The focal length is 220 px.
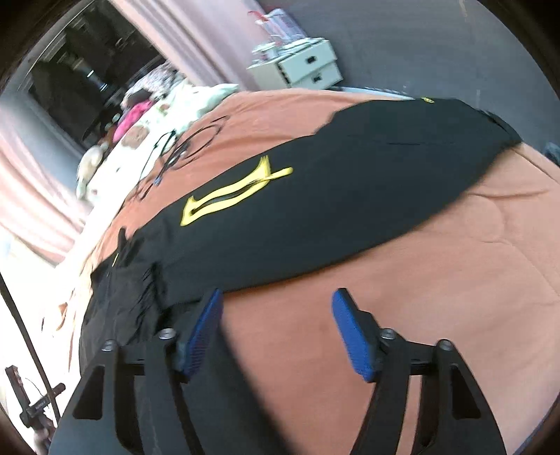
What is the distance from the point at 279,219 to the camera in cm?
20.5

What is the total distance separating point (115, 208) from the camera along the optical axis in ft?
2.441

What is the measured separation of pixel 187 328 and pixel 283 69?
1.266 metres

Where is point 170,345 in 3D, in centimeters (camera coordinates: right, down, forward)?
(-3.7, 3.8, 6.7)

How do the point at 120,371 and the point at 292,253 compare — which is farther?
the point at 292,253

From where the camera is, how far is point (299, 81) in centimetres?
100.3

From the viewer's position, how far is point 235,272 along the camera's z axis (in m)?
0.205

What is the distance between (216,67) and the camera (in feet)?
3.476

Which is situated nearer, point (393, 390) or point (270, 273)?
point (393, 390)

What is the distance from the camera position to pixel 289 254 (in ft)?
0.614

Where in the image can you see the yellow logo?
(231, 192)

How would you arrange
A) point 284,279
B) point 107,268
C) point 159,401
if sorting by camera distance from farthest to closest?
point 107,268, point 284,279, point 159,401

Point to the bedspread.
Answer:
(438, 266)

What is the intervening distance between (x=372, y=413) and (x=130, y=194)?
931mm

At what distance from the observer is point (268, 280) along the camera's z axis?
18.3cm

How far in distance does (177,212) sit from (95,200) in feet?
4.634

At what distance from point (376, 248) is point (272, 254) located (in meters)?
0.088

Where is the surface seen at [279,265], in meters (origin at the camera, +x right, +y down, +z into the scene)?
(0.004, 0.022, 0.185)

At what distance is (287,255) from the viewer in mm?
187
